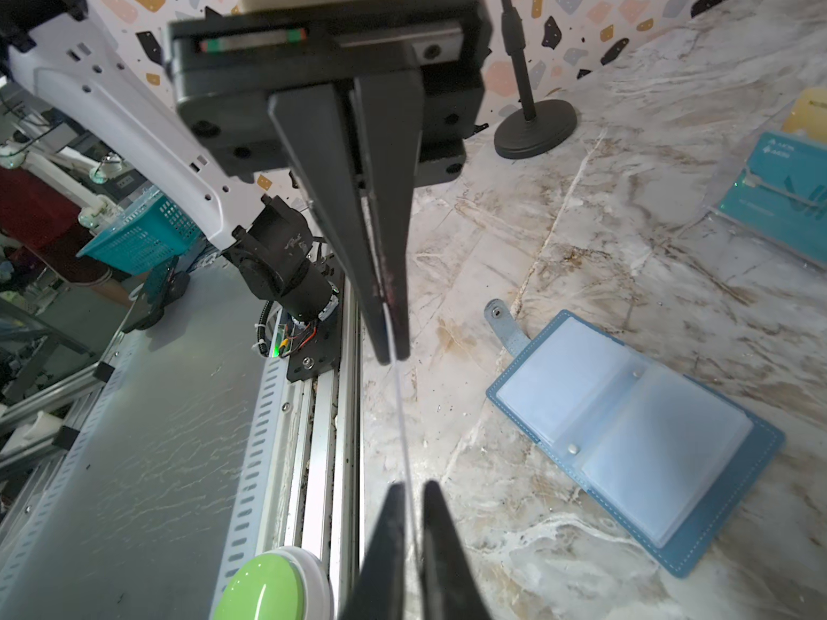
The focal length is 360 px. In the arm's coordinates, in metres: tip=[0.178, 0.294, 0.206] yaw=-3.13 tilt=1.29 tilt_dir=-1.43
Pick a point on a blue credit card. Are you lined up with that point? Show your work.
Blue credit card: at (808, 189)
Spot straight below the gripper: (534, 605)
Offset right in the image ≈ 0.255 m
Offset up in the image ≈ 0.202 m
Image right, in the arm's axes = (cos(yaw), sin(yaw)) = (cos(-3.13), sin(-3.13)) = (-1.000, -0.012)
Image up, in the arm's axes = (-sin(yaw), cos(yaw)) = (0.012, -1.000)
Move = offset right × image right + offset up × image up = 0.255 × (-1.000, -0.012) + 0.202 × (0.012, -1.000) = (-0.253, -0.205) m
New position = tip + move = (0.178, 0.294) + (-0.253, -0.205) = (-0.075, 0.089) m
Distance to move = √((-0.253)² + (-0.205)²) = 0.326 m
Lined up (within 0.02 m)? 0.326 ≥ 0.02, so no
